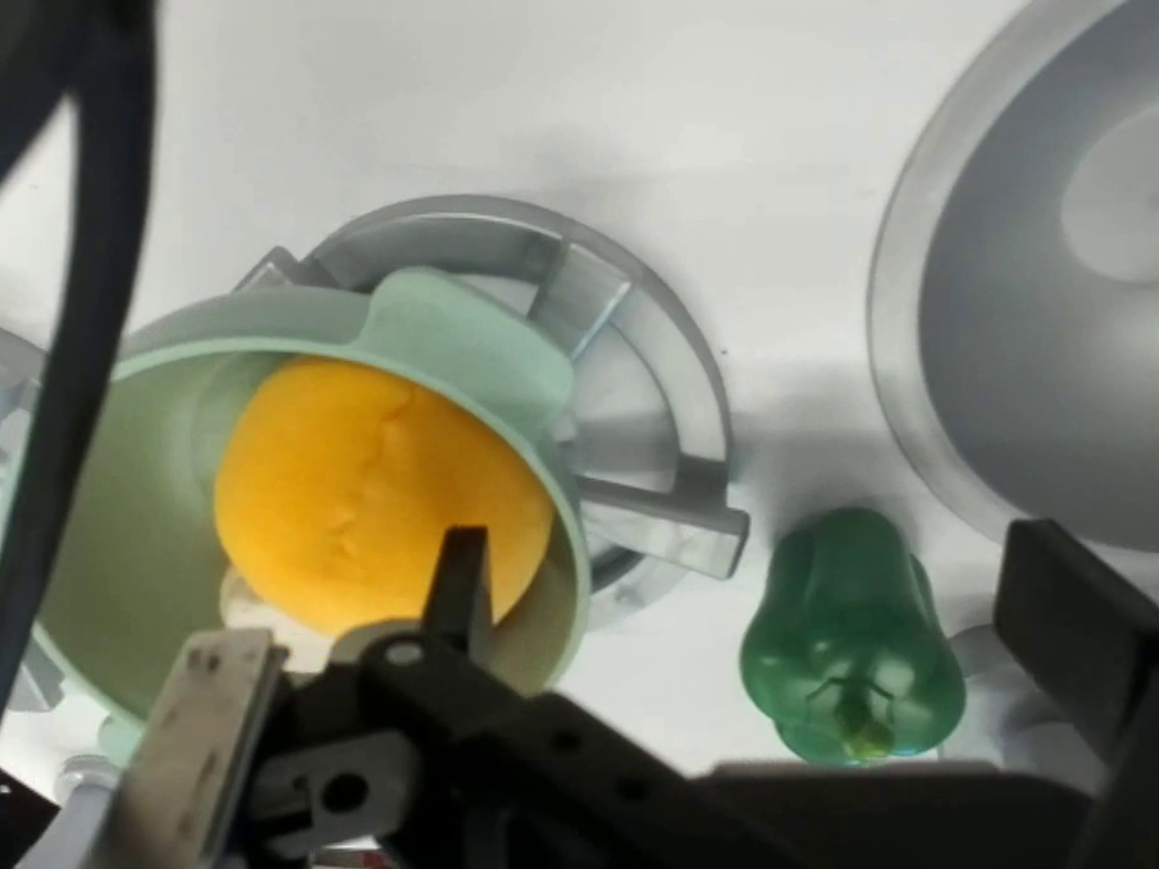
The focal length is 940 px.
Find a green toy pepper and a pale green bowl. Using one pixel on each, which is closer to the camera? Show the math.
Green toy pepper: pixel (852, 676), depth ≈ 20.3 cm
Pale green bowl: pixel (424, 328), depth ≈ 15.4 cm
Comparison: 15.4 < 20.3
Closer to the camera: pale green bowl
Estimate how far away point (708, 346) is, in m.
0.226
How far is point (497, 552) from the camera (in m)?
0.180
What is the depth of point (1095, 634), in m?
0.132
